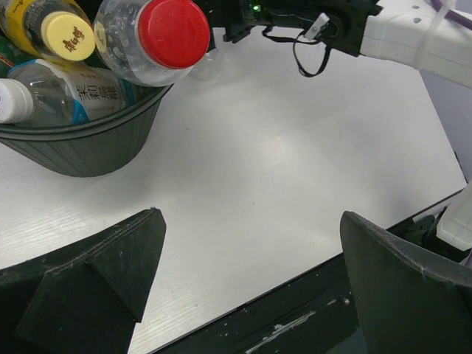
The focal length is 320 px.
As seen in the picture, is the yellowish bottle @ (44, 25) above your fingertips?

Yes.

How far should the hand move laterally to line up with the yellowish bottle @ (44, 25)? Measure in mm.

136 mm to the left or so.

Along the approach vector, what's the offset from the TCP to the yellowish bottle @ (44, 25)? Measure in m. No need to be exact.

Something like 0.12 m.

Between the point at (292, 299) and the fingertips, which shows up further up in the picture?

The fingertips are further up in the picture.

